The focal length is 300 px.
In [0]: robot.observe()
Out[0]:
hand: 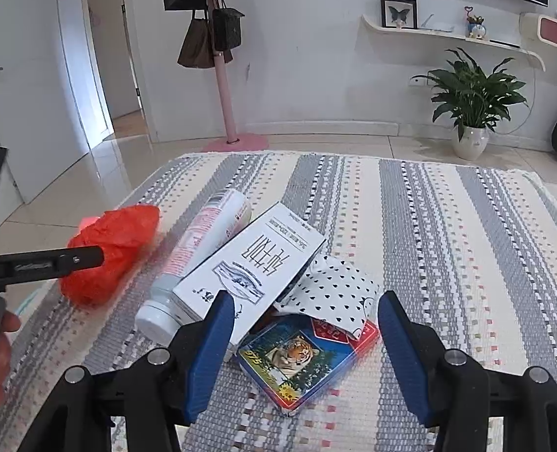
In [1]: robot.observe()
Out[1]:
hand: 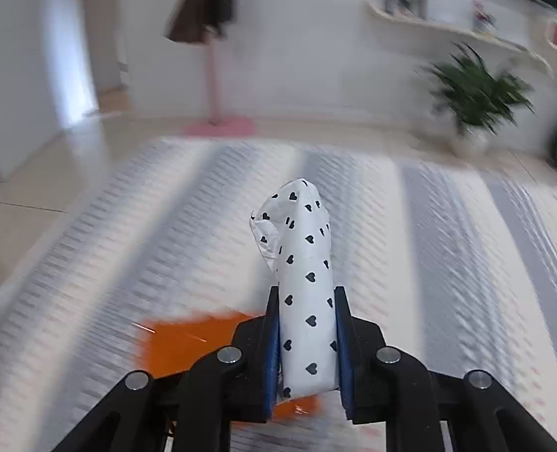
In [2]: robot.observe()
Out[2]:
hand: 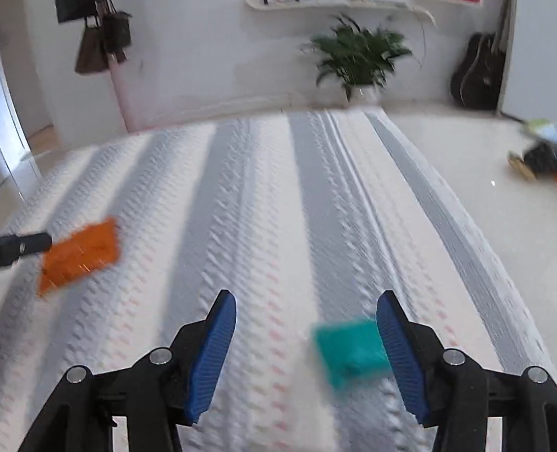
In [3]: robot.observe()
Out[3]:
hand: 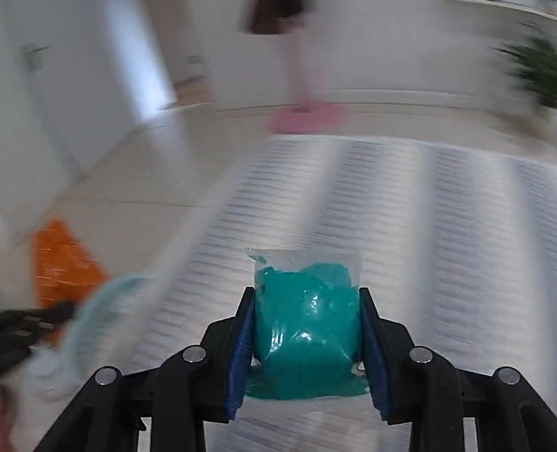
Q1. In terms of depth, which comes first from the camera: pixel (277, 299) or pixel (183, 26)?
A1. pixel (277, 299)

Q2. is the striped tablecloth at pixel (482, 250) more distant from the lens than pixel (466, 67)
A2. Nope

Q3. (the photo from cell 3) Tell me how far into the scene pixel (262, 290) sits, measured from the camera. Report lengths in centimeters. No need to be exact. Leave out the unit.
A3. 11

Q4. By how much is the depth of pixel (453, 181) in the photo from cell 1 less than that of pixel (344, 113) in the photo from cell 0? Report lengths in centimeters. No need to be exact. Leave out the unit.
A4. 121

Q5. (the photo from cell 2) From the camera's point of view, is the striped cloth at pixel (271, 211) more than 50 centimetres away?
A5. Nope

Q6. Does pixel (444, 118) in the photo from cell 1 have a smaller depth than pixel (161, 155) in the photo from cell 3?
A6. Yep

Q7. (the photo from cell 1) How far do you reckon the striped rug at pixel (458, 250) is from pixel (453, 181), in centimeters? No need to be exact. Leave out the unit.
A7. 13

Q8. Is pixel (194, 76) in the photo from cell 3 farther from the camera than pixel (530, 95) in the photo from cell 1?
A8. Yep

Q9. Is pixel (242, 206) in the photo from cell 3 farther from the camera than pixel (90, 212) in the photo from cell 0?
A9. Nope

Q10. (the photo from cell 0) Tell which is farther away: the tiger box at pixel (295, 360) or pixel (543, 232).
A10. pixel (543, 232)

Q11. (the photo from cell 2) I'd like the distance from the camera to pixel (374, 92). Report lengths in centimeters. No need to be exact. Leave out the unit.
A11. 134

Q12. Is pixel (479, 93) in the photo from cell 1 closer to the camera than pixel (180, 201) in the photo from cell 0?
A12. Nope

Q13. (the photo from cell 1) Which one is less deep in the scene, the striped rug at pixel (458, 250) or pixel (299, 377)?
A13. pixel (299, 377)

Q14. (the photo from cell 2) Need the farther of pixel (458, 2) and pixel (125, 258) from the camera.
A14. pixel (458, 2)

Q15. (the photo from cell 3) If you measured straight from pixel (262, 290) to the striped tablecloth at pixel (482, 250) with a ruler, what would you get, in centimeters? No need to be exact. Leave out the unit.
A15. 24

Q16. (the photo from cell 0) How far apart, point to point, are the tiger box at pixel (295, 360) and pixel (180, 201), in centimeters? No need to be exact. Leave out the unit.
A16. 30

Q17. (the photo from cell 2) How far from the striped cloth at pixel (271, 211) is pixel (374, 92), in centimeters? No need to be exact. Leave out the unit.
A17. 131

